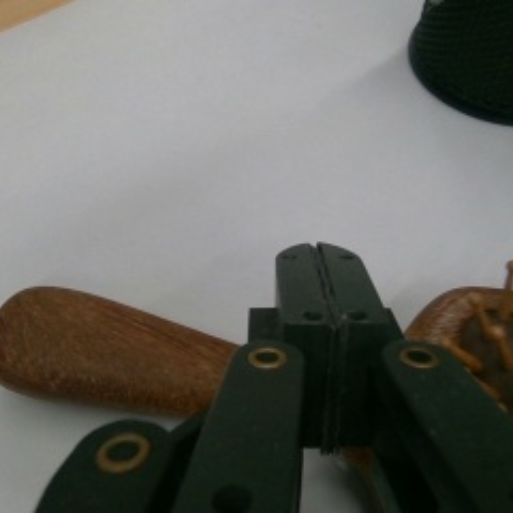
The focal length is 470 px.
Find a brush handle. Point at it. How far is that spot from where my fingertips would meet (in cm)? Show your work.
Where the fingertips would meet: pixel (305, 287), depth ~ 11.4 cm
Brush handle: pixel (78, 347), depth ~ 12.3 cm
Forward = object depth - fingertip depth = 12.3 - 11.4 = 0.9 cm
Right of the fingertips ~ -6.0 cm
Down from the fingertips ~ 1.7 cm
Distance = sqrt(forward**2 + right**2 + down**2) = sqrt(0.9**2 + (-6.0)**2 + 1.7**2) = 6.3 cm
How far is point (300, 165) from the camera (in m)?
0.174
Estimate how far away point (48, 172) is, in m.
0.178
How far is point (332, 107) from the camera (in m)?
0.189
